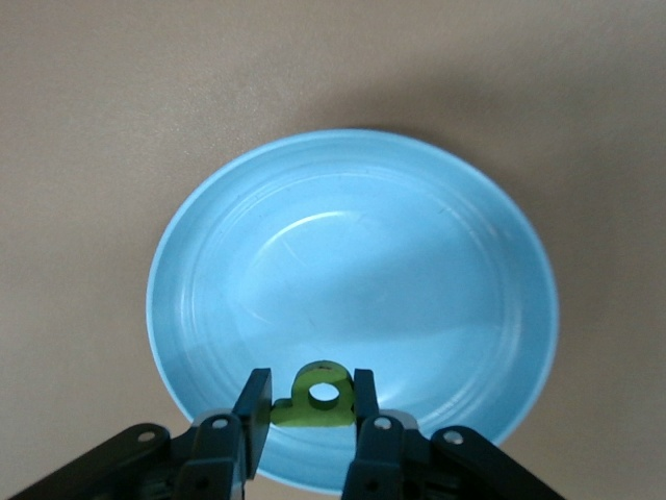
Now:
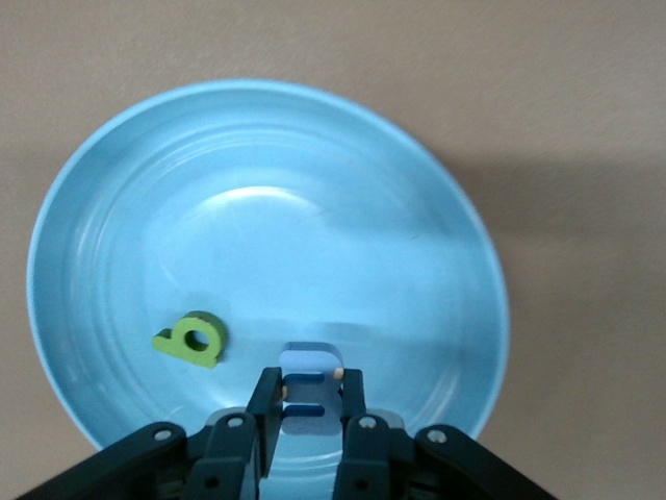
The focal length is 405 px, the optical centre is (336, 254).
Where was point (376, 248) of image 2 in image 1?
[412, 232]
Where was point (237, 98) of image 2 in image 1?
[265, 158]
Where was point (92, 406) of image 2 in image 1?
hidden
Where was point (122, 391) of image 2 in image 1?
hidden
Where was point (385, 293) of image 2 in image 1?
[433, 264]
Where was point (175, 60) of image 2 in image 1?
[201, 146]
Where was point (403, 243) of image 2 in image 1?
[433, 219]
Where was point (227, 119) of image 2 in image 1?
[260, 176]
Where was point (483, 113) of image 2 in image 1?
[459, 91]
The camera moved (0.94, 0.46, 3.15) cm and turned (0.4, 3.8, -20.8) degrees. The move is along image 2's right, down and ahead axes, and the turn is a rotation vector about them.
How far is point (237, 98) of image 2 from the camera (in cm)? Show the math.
In image 1: (265, 158)
Lens distortion: small
With the camera's turn undone = (265, 158) rotated by (-0.4, -3.8, 20.8) degrees = (277, 136)
Parallax in x = 277 - 237 = 40 px
Pixels from centre = 277 - 336 = -59 px
Depth = (focal length * move right - pixels from centre * move ahead) / parallax = (405 * 0.94 - (-59) * 3.15) / 40 = (380.7 - (-185.85)) / 40 = 566.55 / 40 = 14.2 cm
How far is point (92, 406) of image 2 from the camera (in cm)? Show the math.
In image 1: hidden, so can't triangulate
Depth ~ 18.9 cm
